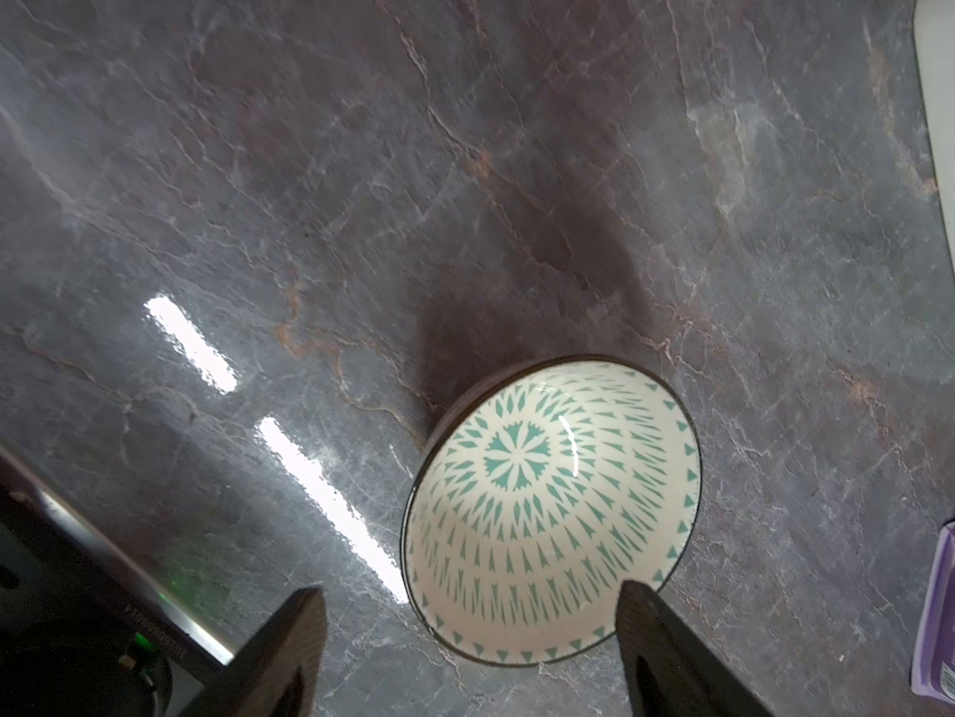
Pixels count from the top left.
the small white green-patterned ceramic bowl at column 550, row 509 distance (gripper tips) (mm)	118
